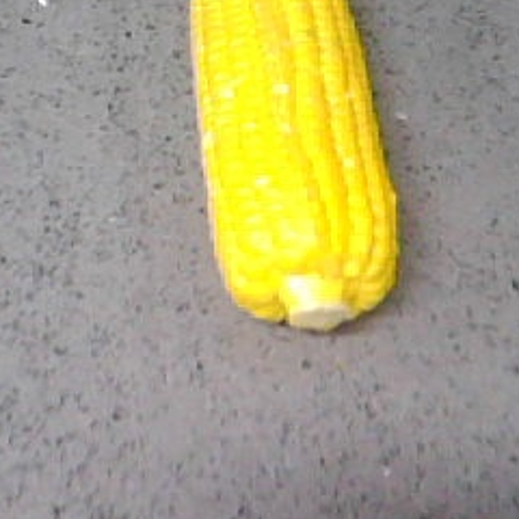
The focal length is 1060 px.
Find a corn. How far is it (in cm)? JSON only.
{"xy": [299, 191], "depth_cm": 27.1}
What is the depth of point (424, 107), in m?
0.338
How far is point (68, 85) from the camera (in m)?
0.339
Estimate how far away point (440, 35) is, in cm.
34.9
